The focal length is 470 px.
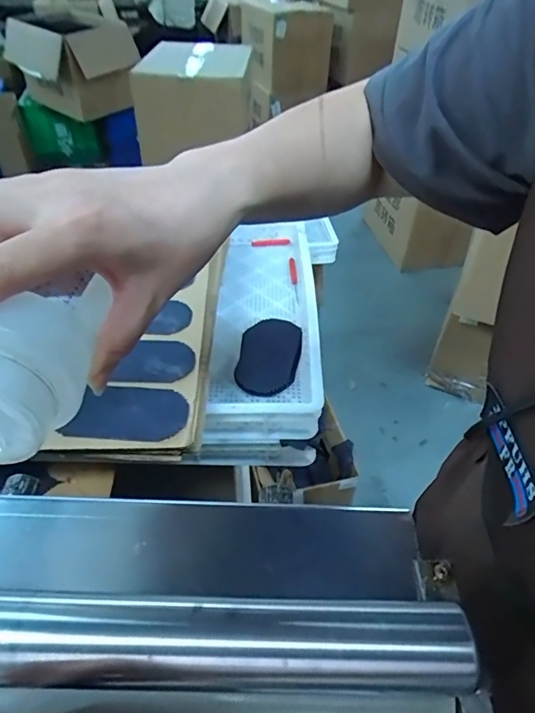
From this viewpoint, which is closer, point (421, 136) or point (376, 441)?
point (421, 136)

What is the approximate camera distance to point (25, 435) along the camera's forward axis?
20.2cm

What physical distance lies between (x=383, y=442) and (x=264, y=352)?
0.948 metres

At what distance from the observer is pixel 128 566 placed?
27.4 cm

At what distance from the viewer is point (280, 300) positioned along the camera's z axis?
0.731 metres

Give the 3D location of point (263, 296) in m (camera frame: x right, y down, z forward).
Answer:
(-0.006, -0.094, 0.730)

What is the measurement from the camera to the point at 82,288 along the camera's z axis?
0.762 feet

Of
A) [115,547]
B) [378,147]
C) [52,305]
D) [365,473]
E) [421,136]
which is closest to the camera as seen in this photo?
[52,305]

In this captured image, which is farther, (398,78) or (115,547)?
(398,78)

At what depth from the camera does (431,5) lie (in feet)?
5.587

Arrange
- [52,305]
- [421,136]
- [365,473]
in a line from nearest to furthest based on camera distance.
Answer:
[52,305] → [421,136] → [365,473]

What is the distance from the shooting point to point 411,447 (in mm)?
1456

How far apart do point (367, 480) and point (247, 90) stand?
168.1 centimetres

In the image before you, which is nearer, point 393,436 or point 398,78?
point 398,78

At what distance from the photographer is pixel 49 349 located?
0.208 metres

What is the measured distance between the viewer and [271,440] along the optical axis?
1.794 ft

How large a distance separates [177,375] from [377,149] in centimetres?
29.1

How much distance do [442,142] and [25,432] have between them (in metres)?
0.301

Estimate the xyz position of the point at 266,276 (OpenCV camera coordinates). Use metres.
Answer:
(-0.001, -0.128, 0.751)

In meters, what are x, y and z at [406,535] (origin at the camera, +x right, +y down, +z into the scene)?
(0.088, 0.114, 0.299)

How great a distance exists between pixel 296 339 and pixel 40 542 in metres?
0.421

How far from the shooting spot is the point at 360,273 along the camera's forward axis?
6.467ft

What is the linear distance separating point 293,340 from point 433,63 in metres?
0.382
